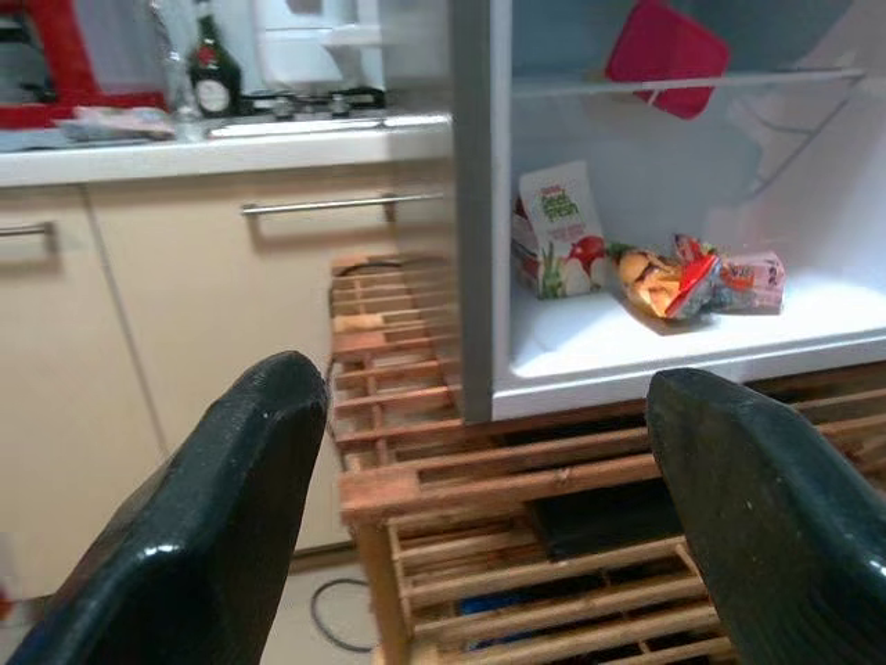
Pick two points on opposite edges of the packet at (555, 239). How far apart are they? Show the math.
True size: about 11.6 cm
Endpoints: (542, 171), (567, 296)
Size in pixels = sqrt((567 - 542)^2 + (296 - 171)^2) = 127 px
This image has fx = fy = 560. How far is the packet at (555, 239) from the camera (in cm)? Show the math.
Depth = focal length * true size / size in pixels = 560 * 11.6 / 127 = 51.1 cm
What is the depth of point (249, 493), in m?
0.065
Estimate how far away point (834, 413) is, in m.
0.442
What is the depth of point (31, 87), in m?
1.008
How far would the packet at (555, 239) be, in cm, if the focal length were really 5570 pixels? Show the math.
Depth = focal length * true size / size in pixels = 5570 * 11.6 / 127 = 508.8 cm
